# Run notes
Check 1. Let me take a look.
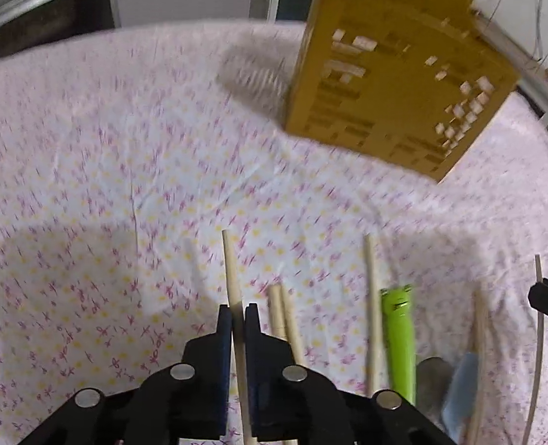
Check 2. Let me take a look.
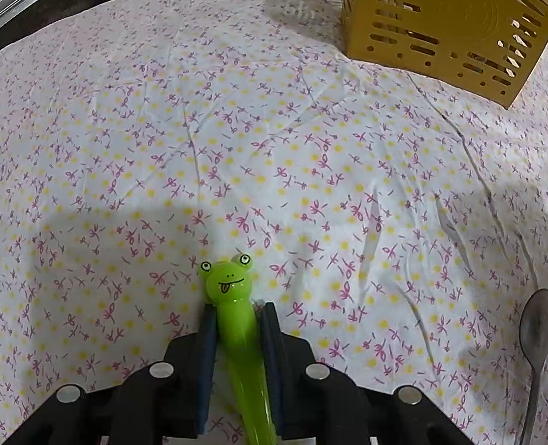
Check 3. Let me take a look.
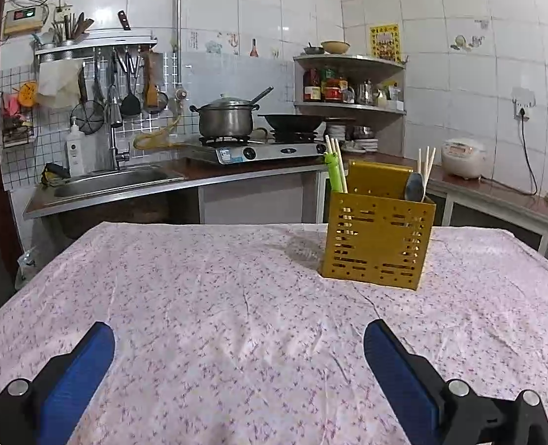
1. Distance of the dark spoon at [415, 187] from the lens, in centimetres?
approx. 43.4 centimeters
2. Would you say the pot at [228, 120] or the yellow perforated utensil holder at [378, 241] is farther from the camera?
the pot
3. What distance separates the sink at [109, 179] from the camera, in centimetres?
approx. 110.6 centimeters
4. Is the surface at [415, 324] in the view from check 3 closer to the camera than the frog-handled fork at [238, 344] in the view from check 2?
no
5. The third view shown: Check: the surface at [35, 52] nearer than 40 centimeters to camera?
no
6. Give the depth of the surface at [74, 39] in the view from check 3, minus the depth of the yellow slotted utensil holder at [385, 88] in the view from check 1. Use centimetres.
79.6 centimeters
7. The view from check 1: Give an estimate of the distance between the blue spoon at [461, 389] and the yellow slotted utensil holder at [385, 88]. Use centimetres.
approx. 21.1 centimeters
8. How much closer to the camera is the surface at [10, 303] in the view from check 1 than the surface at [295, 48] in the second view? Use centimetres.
6.1 centimeters
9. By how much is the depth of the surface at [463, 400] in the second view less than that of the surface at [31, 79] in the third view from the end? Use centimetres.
12.2 centimeters
